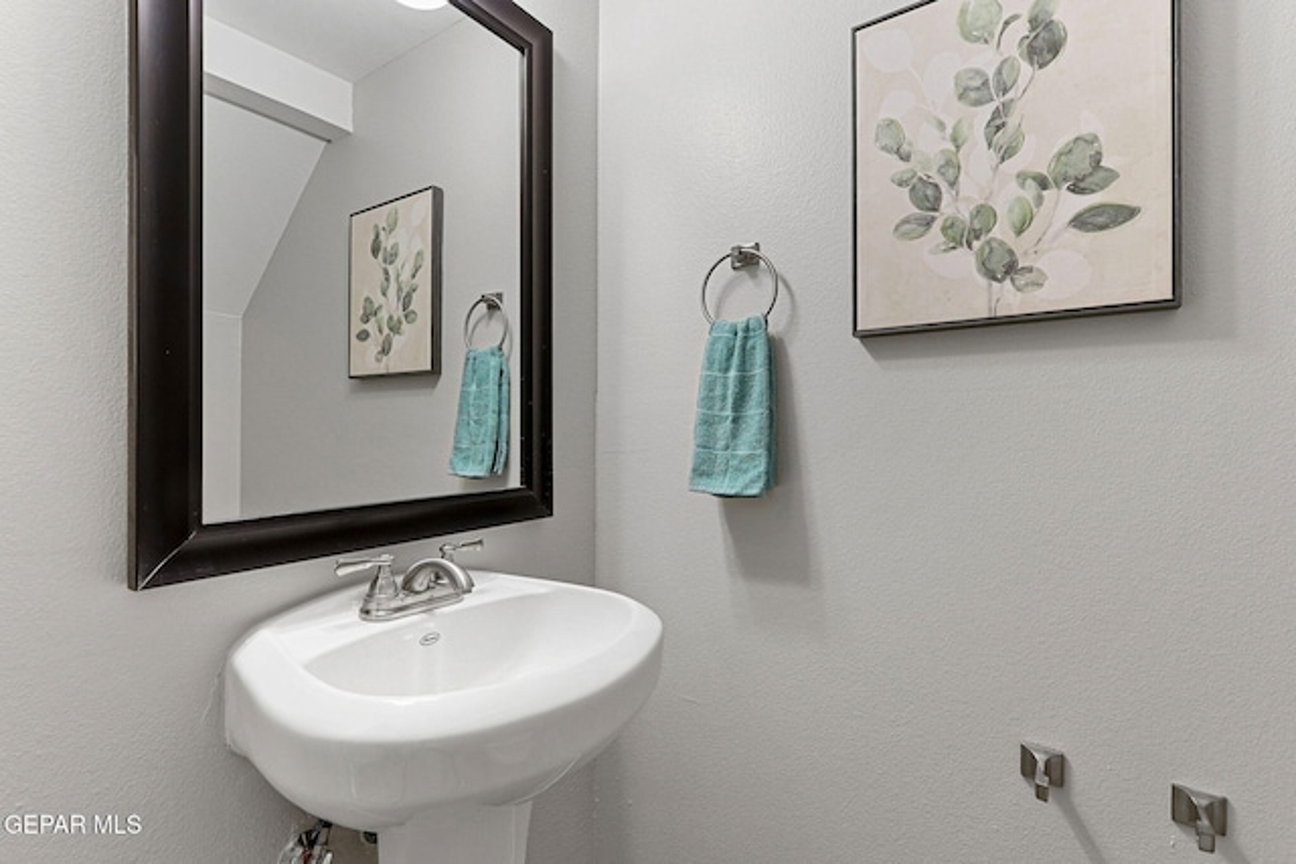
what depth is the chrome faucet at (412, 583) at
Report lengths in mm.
~1147 mm
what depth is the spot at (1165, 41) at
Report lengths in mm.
~1010 mm
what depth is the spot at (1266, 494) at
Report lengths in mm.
~981 mm
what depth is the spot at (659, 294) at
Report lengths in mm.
~1477 mm
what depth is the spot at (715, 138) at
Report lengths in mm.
~1403 mm
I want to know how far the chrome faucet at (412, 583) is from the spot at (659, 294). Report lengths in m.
~0.66 m
